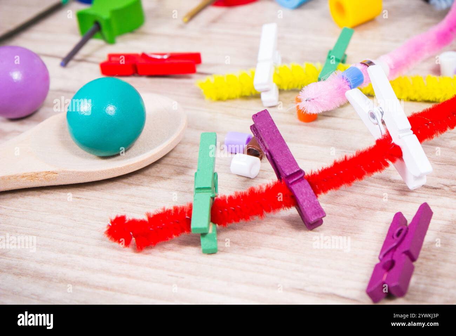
The red wooden clothespin near x=150, y=63 is farther from the camera than pixel x=438, y=288 by 5.8 cm.
The black rod near x=81, y=43 is farther from the camera than the green wooden clothespin near x=205, y=193 by 6.5 cm.
The green wooden clothespin near x=205, y=193 and the teal wooden ball near x=106, y=116 are 2.8 cm apart.
From the lens, the white wooden clothespin near x=394, y=126 is about 14.0 cm away.
The distance between the lens and the magenta wooden clothespin near x=287, y=168 is 13.4 cm.
Straight-line distance, the magenta wooden clothespin near x=287, y=168 to the white wooden clothespin near x=394, y=126: 2.4 cm.
The picture puts pixel x=443, y=220 at a depth of 13.8 cm.
